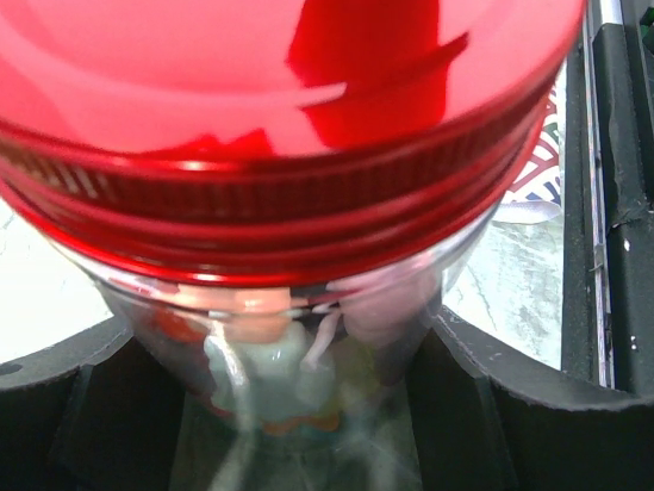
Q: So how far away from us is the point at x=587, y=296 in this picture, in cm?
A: I'd estimate 16.2 centimetres.
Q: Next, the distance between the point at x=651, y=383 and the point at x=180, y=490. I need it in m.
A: 0.141 metres
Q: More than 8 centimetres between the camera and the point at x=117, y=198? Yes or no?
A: No.
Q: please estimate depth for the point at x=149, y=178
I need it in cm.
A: Its depth is about 3.7 centimetres.
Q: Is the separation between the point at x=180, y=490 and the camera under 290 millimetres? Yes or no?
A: Yes.
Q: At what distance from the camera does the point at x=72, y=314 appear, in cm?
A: The depth is 15.1 centimetres.
